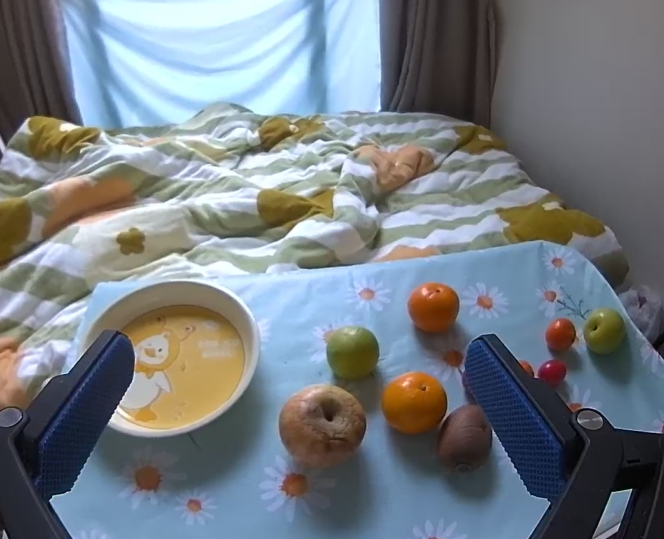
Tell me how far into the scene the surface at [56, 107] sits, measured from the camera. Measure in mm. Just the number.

1169

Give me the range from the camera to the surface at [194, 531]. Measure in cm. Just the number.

26

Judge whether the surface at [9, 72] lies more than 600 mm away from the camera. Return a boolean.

True

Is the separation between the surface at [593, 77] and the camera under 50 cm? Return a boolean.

False

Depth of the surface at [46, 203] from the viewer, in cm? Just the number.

75

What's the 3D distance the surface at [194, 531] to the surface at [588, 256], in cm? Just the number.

74

